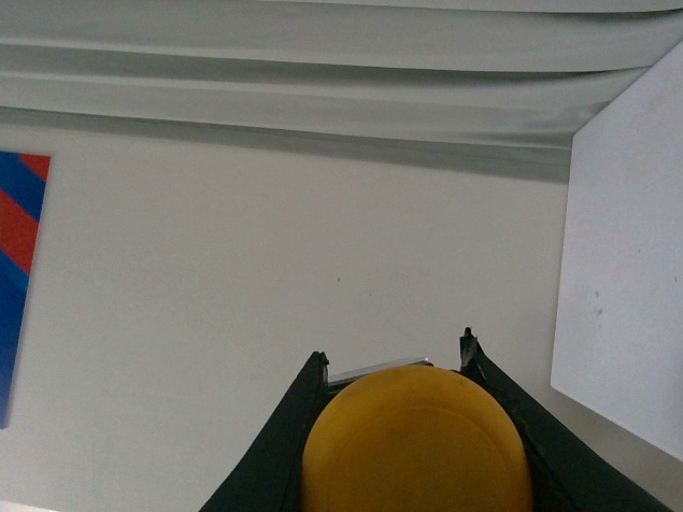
From the camera, how far is the point at (418, 103), in meters? Digits only. -> 0.711
I'd like the distance from the camera to the point at (392, 161). Report lengths in meters. Digits only. -> 0.837
In three-dimensional space, how far apart are the point at (549, 320) and the point at (337, 115), in meters? Digits only. -> 0.539
Okay, the point at (549, 320) versus the point at (658, 336): which one's closer to the camera? -> point at (658, 336)
Range to the point at (549, 337), in meters? Digits only. -> 0.787
